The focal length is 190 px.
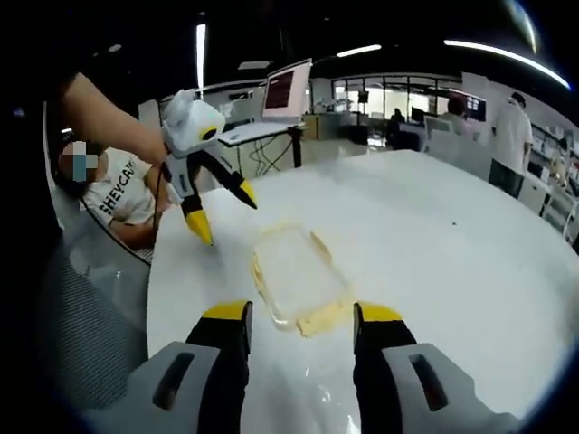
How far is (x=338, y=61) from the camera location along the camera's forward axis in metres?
3.803

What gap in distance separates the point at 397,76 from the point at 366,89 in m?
0.986

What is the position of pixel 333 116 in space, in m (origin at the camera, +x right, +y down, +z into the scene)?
(0.992, -2.788, 4.519)

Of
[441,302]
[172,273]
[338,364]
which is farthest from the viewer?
[172,273]

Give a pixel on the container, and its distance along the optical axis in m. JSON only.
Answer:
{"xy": [295, 271], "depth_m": 0.268}

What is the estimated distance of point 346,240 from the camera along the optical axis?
319 mm

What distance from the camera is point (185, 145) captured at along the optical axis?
19.8 cm

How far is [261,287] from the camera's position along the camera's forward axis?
0.796ft

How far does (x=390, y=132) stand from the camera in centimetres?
378.7

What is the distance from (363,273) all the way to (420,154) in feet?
3.110

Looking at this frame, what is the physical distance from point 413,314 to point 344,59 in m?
5.785

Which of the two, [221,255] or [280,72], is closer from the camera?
[221,255]

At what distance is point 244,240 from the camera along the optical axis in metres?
0.336

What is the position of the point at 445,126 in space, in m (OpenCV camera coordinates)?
(1.649, -1.043, 1.440)

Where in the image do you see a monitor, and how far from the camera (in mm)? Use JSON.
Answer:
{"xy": [289, 91], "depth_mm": 586}

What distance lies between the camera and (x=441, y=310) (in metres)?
0.178

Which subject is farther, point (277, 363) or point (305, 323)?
point (305, 323)

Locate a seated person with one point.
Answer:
(118, 203)

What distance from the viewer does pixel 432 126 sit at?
1628 millimetres

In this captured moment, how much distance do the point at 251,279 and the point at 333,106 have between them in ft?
18.621
